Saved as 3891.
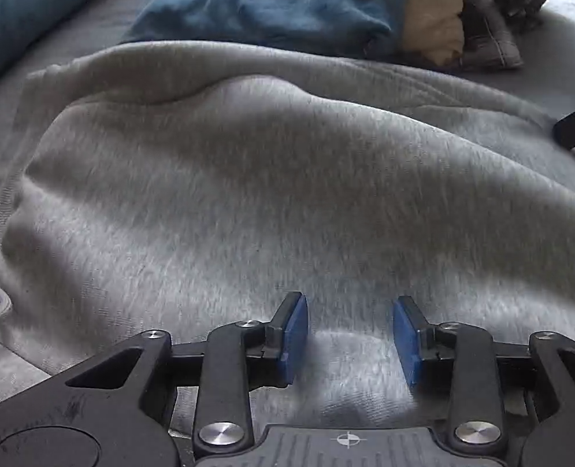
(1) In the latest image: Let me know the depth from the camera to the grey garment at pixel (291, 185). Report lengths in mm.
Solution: It's about 182 mm away.
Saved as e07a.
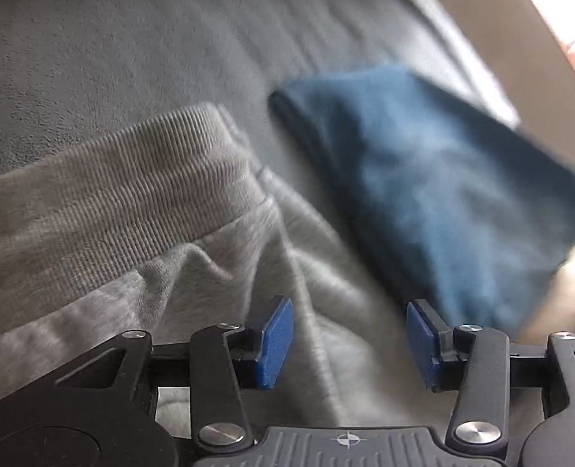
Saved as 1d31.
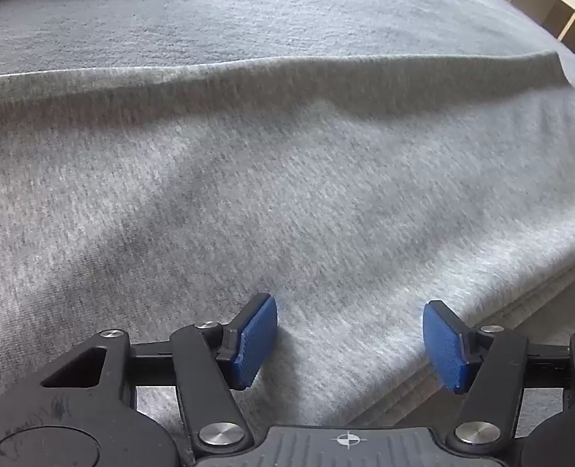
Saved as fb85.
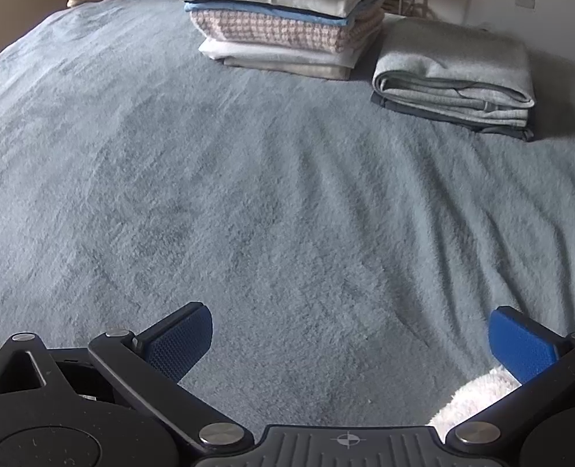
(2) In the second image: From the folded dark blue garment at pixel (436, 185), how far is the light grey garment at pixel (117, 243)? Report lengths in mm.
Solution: Best guess: 230 mm.
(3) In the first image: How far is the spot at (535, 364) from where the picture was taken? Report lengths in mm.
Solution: Around 76 mm.
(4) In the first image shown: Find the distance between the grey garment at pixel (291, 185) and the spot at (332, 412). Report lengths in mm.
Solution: Around 95 mm.
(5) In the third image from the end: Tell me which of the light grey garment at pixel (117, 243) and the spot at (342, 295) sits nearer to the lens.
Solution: Should be the light grey garment at pixel (117, 243).
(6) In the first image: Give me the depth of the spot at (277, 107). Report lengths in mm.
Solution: I'd say 196 mm.
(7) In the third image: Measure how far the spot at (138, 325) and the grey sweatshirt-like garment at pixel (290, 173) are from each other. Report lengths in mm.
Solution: I'd say 102 mm.
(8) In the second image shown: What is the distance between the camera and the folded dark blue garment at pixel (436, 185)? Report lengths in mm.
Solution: The camera is 299 mm from the folded dark blue garment at pixel (436, 185).
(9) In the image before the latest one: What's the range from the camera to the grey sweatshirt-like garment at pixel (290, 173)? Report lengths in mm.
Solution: Around 206 mm.
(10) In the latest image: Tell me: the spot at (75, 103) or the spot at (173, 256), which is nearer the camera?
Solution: The spot at (173, 256) is closest.
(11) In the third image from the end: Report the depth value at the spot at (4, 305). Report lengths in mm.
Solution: Approximately 120 mm.
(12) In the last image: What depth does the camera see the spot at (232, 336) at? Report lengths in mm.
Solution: 427 mm from the camera.
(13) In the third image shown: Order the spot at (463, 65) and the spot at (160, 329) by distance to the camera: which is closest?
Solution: Should be the spot at (160, 329).
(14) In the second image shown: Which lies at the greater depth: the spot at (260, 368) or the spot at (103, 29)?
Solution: The farther one is the spot at (103, 29).
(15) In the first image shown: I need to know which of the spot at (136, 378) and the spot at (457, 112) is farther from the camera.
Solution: The spot at (457, 112) is the farther one.
